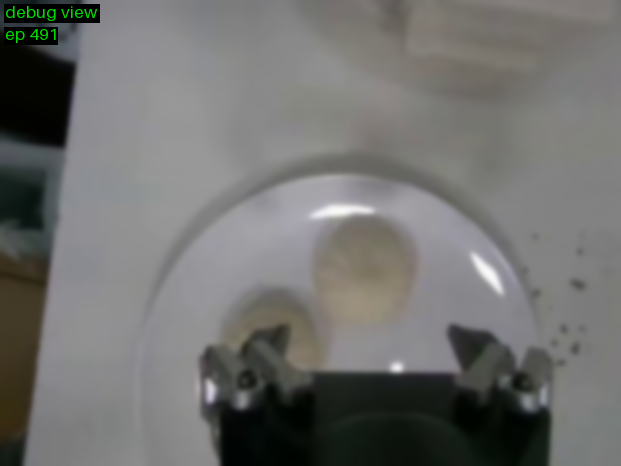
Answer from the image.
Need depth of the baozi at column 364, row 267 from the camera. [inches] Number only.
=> 13.3
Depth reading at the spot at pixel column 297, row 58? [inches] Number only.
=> 14.2
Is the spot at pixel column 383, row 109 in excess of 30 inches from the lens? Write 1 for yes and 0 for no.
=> 0
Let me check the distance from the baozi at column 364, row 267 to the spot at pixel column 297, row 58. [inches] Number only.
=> 7.4
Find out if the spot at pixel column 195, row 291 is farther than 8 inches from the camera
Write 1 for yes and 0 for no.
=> 1
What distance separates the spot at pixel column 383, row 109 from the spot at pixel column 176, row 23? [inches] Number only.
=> 7.5
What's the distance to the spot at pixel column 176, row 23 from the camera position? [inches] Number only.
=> 14.3
